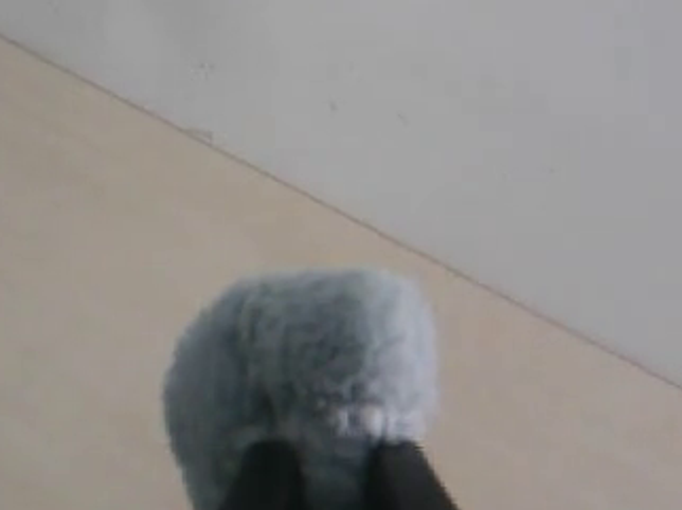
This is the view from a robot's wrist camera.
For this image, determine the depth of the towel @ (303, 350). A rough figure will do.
0.12 m.

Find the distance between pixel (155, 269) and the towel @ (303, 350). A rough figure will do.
0.60 m.

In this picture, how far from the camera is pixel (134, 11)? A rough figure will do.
0.74 m.

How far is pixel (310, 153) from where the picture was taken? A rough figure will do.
0.76 m.

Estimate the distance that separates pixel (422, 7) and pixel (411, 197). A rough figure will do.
0.16 m.

